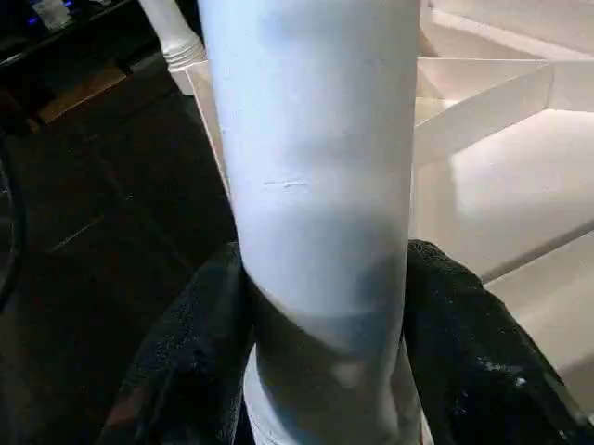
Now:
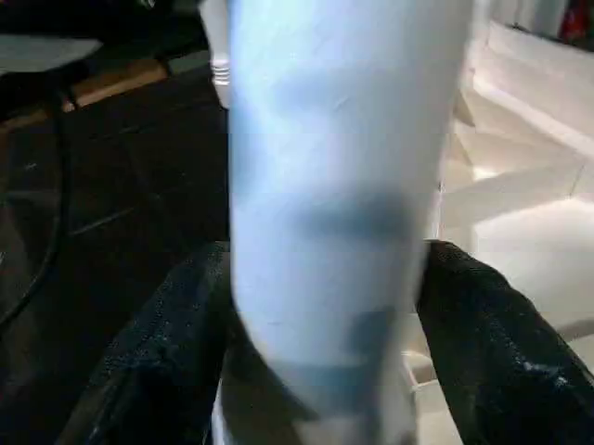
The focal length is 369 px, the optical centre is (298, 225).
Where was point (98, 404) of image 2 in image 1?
on the gripper
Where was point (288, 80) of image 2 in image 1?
out of view
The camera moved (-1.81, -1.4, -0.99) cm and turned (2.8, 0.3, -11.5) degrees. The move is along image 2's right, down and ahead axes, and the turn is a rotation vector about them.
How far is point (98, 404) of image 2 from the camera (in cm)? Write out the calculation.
Match in image 1: it moves with the camera, so can't triangulate
Estimated depth: about 5.5 cm
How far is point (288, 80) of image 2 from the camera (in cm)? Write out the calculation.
Match in image 1: out of view, so can't triangulate
Estimated depth: about 6.1 cm
